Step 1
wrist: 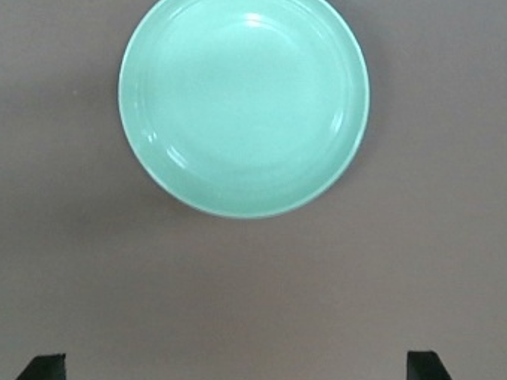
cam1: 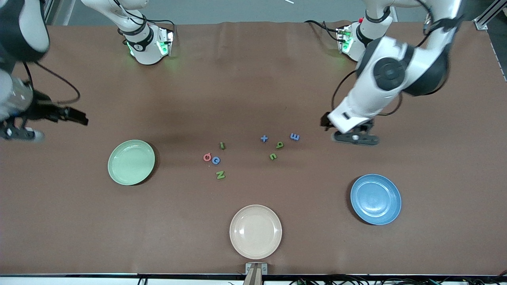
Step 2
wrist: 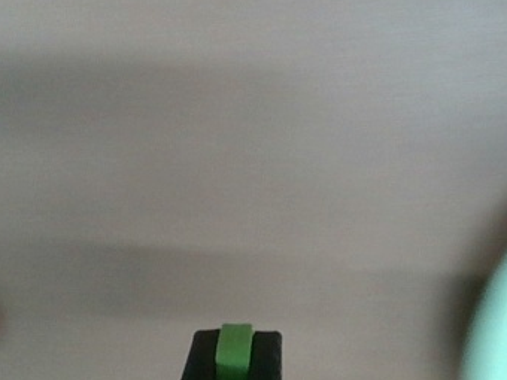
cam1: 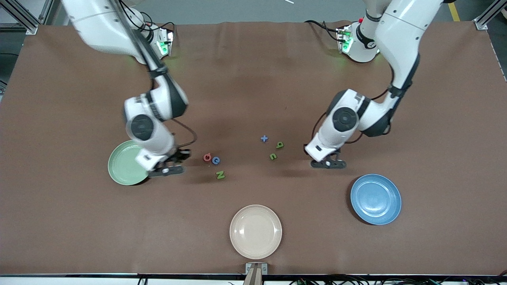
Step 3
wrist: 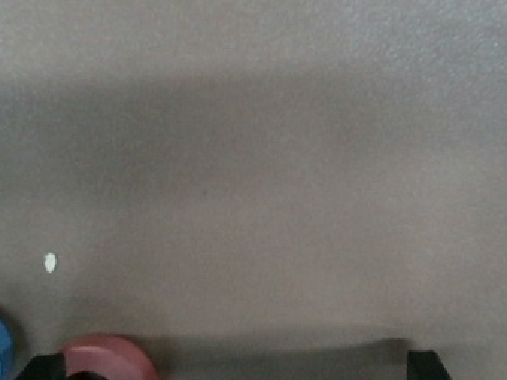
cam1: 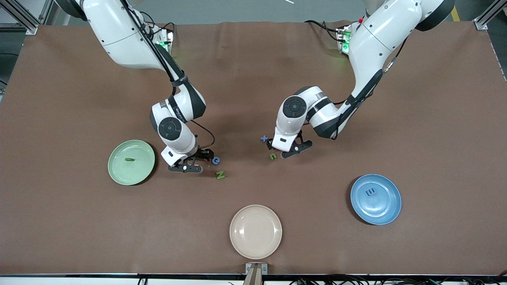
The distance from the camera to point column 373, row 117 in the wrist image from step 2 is 0.228 m.
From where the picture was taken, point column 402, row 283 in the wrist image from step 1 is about 0.525 m away.
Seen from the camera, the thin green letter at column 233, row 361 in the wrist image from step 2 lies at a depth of 0.143 m.
